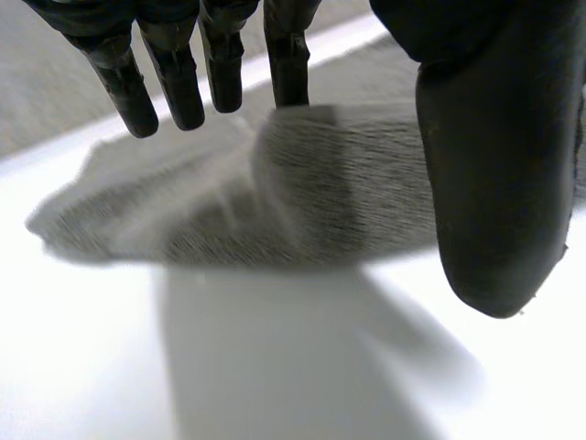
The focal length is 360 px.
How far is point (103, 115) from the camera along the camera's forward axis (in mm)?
629

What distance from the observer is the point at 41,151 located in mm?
584

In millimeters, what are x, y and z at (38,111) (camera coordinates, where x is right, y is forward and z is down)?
(-424, 592, -186)

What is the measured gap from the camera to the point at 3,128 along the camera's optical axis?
585 millimetres

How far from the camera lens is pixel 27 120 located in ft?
1.942

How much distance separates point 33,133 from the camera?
0.603 metres

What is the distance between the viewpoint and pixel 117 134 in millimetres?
568

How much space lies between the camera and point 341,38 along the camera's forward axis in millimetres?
656

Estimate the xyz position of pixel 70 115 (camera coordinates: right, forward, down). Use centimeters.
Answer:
(-38.2, 61.1, -18.5)

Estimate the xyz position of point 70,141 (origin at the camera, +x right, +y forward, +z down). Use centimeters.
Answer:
(-36.7, 58.7, -13.4)

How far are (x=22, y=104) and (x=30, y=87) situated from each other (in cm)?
3.2

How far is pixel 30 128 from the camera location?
1.965 feet

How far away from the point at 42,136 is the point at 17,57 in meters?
0.122

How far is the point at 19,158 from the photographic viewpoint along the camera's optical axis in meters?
0.584
